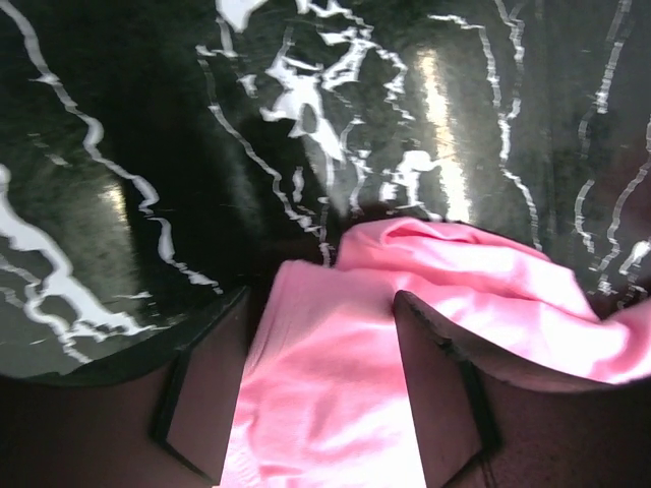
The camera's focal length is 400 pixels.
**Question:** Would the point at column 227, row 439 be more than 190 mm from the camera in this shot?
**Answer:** No.

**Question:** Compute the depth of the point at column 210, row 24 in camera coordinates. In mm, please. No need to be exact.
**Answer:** 115 mm.

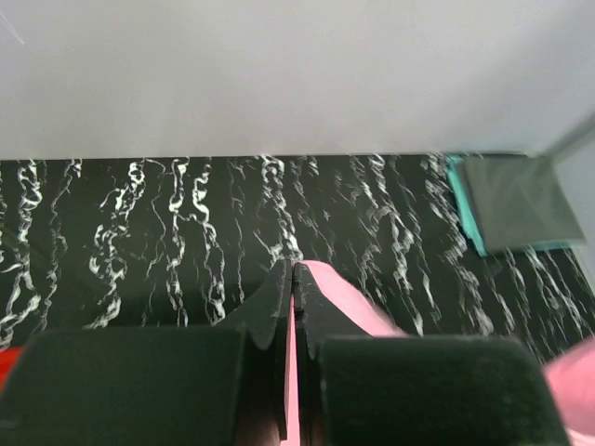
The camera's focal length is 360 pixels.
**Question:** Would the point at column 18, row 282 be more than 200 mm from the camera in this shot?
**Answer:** Yes.

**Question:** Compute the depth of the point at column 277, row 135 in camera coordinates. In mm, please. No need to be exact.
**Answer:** 636 mm.

